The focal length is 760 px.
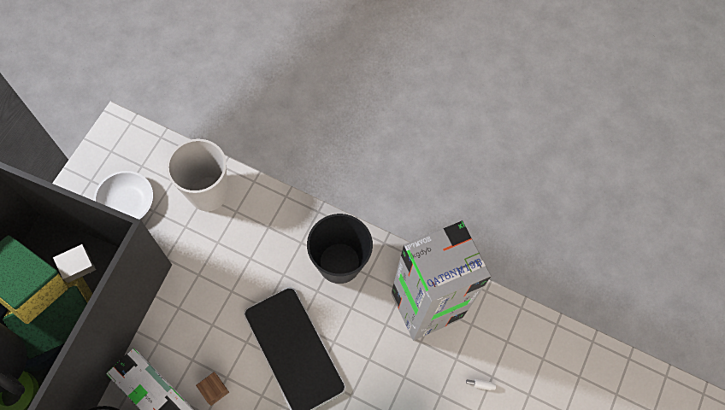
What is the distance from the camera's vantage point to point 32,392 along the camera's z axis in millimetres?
907

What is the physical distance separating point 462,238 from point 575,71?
1.455 m

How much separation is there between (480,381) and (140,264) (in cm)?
43.6

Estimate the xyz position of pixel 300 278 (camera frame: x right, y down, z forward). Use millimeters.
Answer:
(-81, 97, 992)

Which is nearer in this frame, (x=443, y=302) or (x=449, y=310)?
(x=443, y=302)

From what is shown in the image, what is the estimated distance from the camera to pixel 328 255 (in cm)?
100.0

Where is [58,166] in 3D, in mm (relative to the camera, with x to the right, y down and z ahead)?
(-618, -79, 1539)

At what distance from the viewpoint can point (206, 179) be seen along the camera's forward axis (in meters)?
1.034

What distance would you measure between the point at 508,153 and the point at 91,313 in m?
1.408

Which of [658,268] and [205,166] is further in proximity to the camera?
[658,268]

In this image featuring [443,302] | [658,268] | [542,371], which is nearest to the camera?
[443,302]

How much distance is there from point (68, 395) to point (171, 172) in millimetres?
288

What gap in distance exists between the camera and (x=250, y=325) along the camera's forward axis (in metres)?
0.959

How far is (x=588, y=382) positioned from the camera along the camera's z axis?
37.57 inches

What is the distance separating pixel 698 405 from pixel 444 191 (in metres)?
1.077

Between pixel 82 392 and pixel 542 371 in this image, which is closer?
pixel 82 392

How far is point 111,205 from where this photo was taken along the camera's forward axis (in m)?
1.017

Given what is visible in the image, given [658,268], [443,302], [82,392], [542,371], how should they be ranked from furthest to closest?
[658,268]
[542,371]
[82,392]
[443,302]

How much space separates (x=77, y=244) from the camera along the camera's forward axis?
99.6cm

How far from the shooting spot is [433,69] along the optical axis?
2.098m

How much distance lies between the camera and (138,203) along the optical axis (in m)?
1.019

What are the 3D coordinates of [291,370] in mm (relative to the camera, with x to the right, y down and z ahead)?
(-88, 206, 940)

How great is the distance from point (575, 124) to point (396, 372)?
50.99 inches
